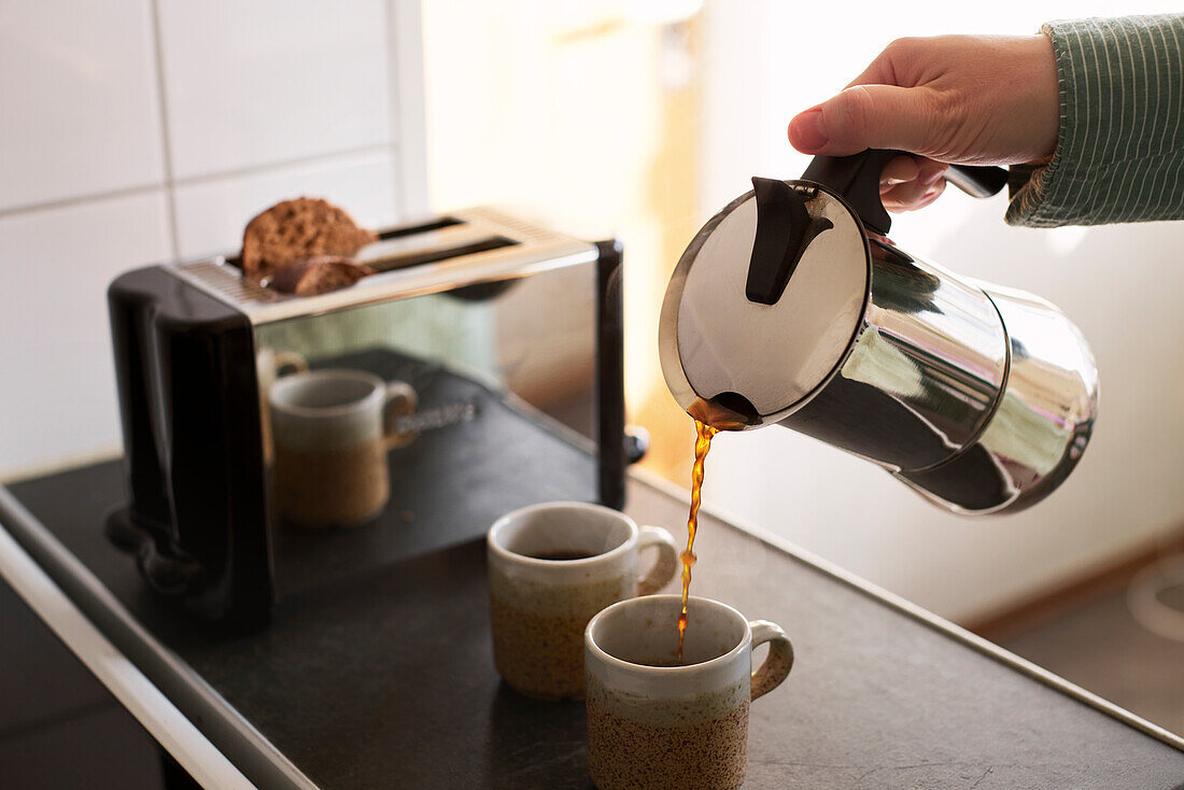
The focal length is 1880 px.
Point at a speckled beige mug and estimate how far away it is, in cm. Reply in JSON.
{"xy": [563, 588], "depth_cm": 85.2}
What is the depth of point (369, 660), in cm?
92.1
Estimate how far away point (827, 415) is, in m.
0.757
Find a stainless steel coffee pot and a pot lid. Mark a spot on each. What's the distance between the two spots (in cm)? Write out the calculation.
Stainless steel coffee pot: at (875, 342), depth ≈ 74.1 cm
Pot lid: at (765, 304), depth ≈ 72.7 cm
Gap across the image ≈ 4.7 cm
Depth gap = 74.1 - 72.7 = 1.4 cm
Distance = sqrt(gap across the image^2 + depth gap^2) = sqrt(4.7^2 + 1.4^2) = 4.9 cm
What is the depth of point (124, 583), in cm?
98.9
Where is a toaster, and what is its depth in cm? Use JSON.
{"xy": [409, 327], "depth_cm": 92.8}
